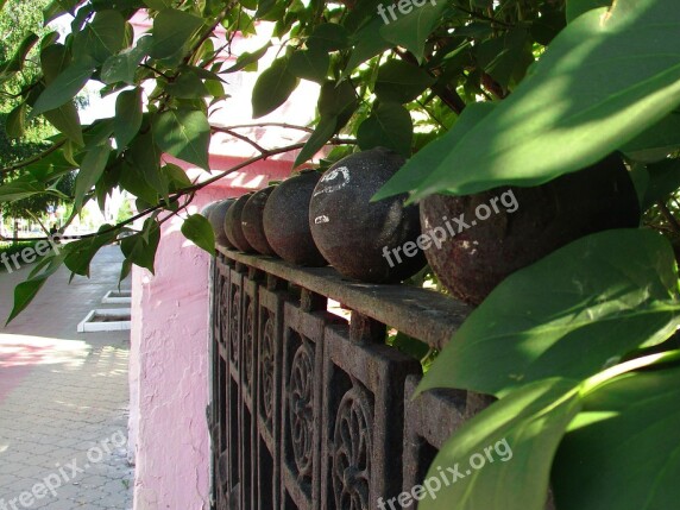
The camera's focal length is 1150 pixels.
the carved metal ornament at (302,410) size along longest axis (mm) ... 175
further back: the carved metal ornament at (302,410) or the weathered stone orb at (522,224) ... carved metal ornament
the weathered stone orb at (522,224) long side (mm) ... 158
